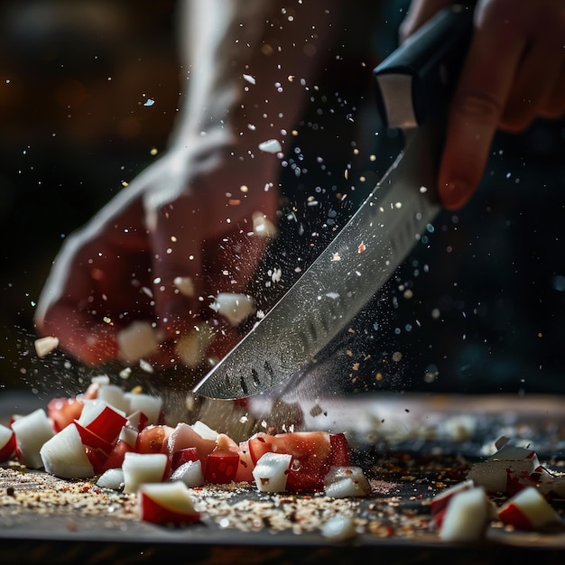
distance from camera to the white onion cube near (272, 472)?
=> Along the camera's viewing axis, the white onion cube near (272, 472) is 58 centimeters out.
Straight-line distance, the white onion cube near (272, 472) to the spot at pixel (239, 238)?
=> The direct distance between the white onion cube near (272, 472) and the spot at pixel (239, 238) works out to 15 centimeters.
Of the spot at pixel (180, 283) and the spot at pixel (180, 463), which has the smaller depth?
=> Looking at the spot at pixel (180, 283) and the spot at pixel (180, 463), the camera sits closer to the spot at pixel (180, 463).
